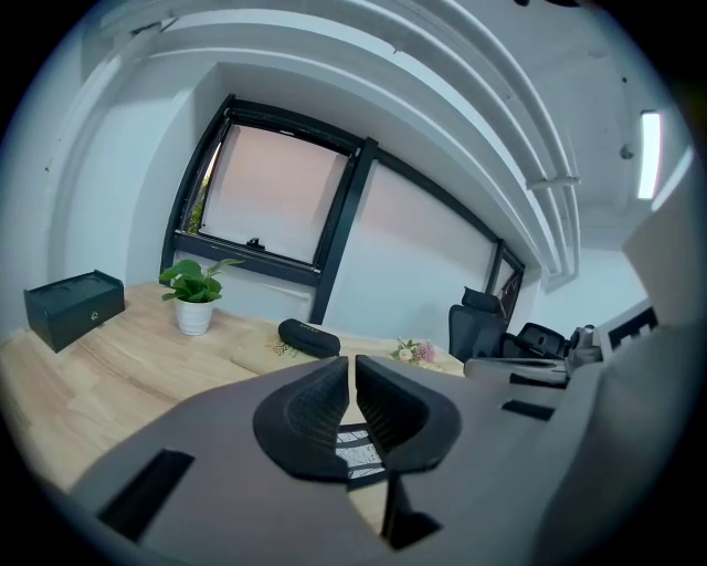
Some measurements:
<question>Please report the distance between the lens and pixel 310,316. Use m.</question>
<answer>0.889 m</answer>
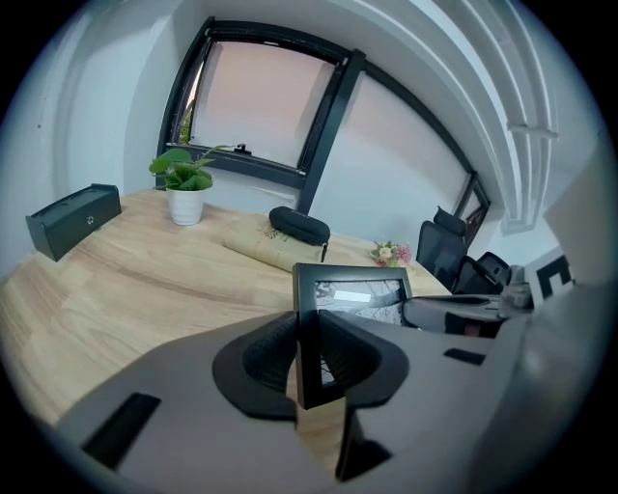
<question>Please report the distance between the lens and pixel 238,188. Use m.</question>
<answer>0.783 m</answer>
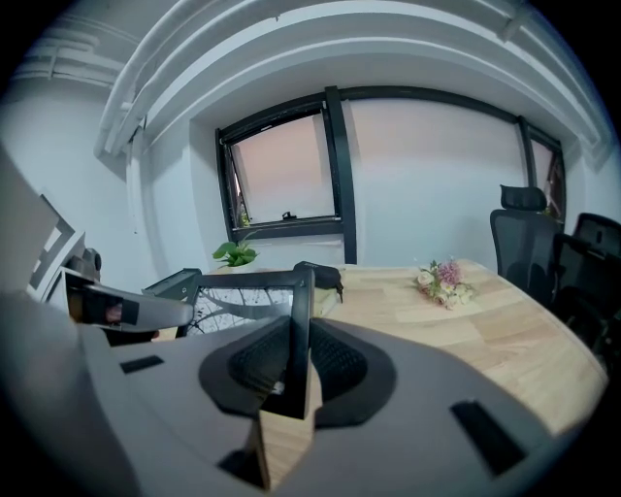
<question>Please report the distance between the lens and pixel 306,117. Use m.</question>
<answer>0.792 m</answer>
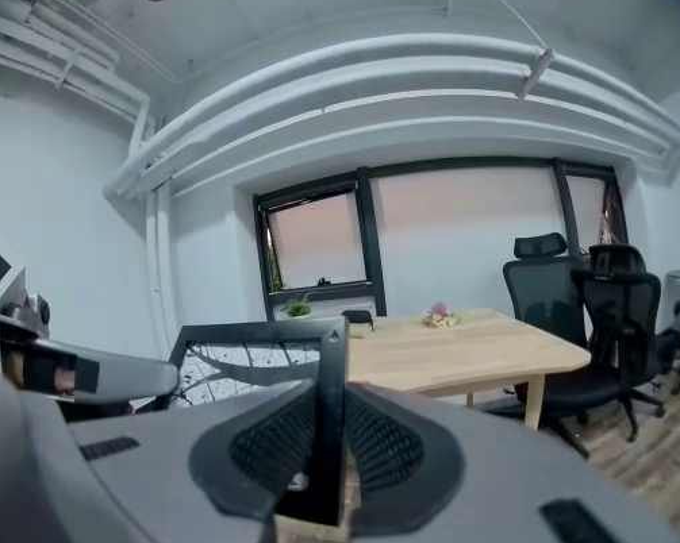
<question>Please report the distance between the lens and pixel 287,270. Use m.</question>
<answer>1.748 m</answer>
